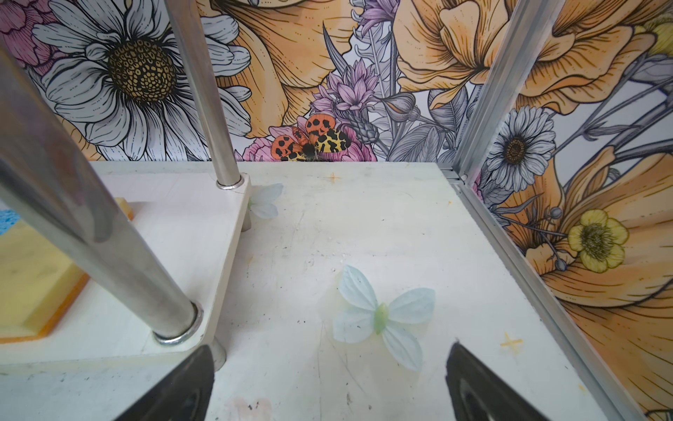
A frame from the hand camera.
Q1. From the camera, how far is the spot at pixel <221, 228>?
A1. It's 22.3 centimetres away.

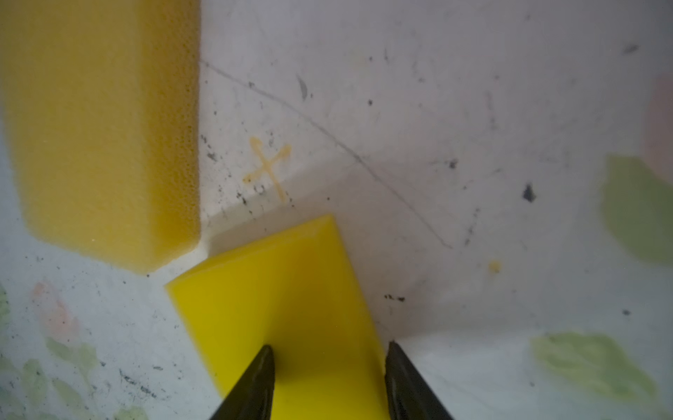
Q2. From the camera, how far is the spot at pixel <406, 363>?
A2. It's 7.8 centimetres away.

